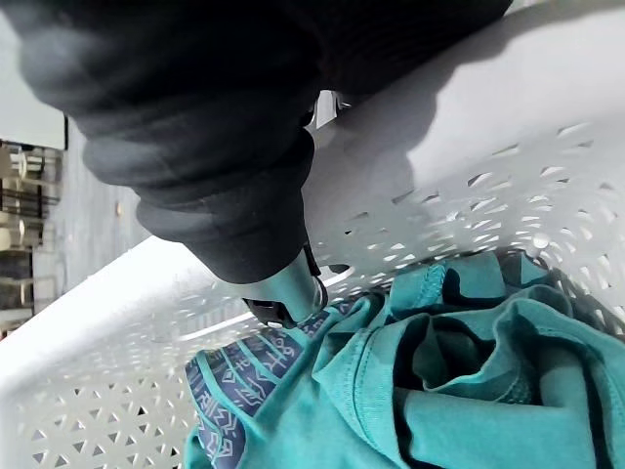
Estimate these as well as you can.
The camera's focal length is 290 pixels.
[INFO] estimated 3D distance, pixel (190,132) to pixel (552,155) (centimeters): 7.7
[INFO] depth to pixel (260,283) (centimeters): 7.6
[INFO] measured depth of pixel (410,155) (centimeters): 6.4
